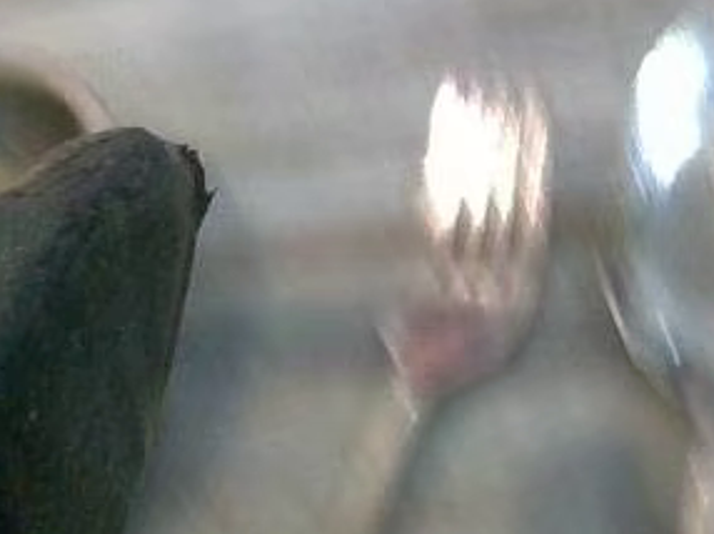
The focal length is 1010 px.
Depth-wise, which is further back, the spot at <180, 170> or the spot at <565, 118>? Format: JSON
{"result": "spot at <565, 118>"}
Which one is farther, camera-wise: the spot at <38, 43> or the spot at <373, 482>? Format: JSON
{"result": "spot at <38, 43>"}
Estimate the depth separation of the spot at <343, 190> relative to the spot at <503, 345>. I need it in centimeters. Format: JSON
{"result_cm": 3.9}
